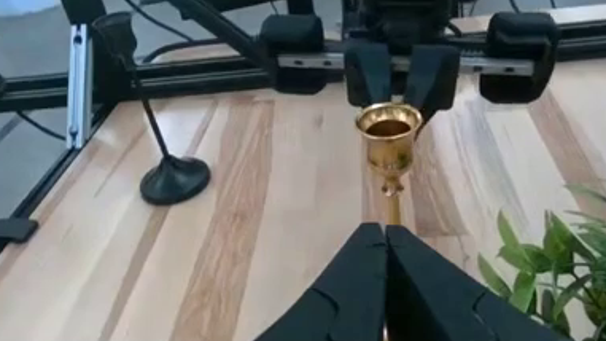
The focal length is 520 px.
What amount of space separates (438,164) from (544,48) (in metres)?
0.165

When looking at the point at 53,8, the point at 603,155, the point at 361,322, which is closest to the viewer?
the point at 361,322

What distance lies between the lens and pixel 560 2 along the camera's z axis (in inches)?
111.91

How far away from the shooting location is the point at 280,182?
479 millimetres

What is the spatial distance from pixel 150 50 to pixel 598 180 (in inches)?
23.18

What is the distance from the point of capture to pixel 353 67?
1.085 ft

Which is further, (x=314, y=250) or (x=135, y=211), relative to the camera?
(x=135, y=211)

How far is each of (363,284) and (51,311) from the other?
38.0 centimetres

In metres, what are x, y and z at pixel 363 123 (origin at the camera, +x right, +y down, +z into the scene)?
(0.030, -0.023, 0.252)

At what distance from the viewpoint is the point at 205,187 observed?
491mm

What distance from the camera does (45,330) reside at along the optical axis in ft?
1.235

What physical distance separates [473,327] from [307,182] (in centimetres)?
41.1

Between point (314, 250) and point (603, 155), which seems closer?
point (314, 250)

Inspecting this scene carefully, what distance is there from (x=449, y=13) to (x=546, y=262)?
17.9 cm

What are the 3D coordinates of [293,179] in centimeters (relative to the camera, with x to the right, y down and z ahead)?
(-0.8, 0.8, 48.1)

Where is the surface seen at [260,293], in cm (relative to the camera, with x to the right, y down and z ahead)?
(-3.0, 8.8, 37.5)

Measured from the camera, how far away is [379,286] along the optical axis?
75 millimetres

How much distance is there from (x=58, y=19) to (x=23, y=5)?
367mm

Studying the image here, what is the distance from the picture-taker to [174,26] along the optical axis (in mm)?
773

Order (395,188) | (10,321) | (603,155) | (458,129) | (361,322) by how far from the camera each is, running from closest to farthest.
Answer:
(361,322)
(395,188)
(10,321)
(603,155)
(458,129)

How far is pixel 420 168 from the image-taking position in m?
0.466

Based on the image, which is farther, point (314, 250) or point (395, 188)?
point (314, 250)

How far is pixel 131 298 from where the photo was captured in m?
0.390
